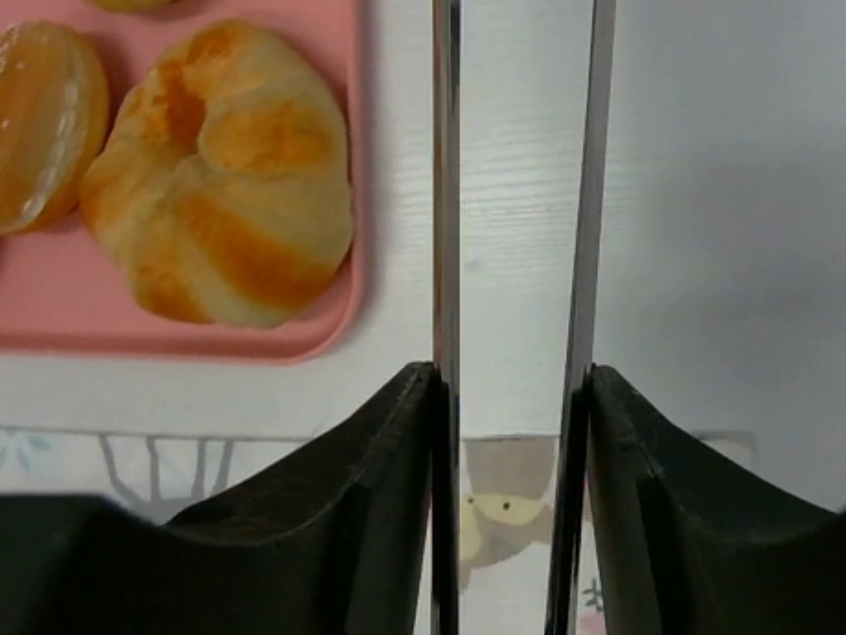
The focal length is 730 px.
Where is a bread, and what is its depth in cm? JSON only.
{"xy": [214, 192], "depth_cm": 23.2}
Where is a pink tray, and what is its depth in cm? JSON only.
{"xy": [46, 293], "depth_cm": 30.3}
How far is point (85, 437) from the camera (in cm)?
30.8
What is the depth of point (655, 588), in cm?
7.5
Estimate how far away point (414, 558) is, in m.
0.118
